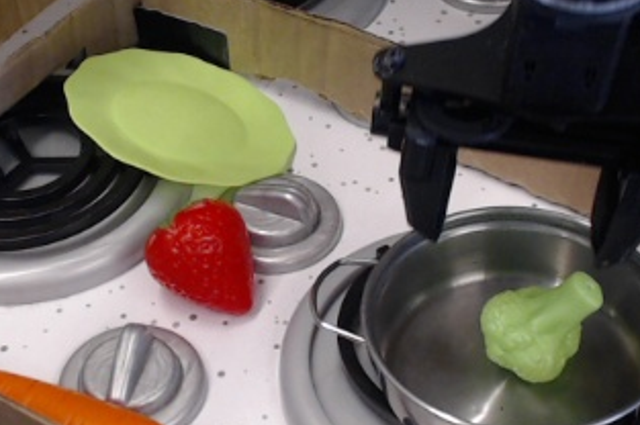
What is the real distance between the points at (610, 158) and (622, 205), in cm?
1.4
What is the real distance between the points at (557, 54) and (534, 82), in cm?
1.2
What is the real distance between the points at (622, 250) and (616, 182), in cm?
2.1
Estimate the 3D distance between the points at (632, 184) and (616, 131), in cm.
1.8
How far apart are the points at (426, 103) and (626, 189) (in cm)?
6.3
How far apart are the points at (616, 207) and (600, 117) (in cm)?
3.7
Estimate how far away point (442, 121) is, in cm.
36.4
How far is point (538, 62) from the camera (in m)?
0.34
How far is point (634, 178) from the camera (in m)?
0.36
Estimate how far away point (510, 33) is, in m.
0.36
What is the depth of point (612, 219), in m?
0.38
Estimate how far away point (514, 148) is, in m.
0.37
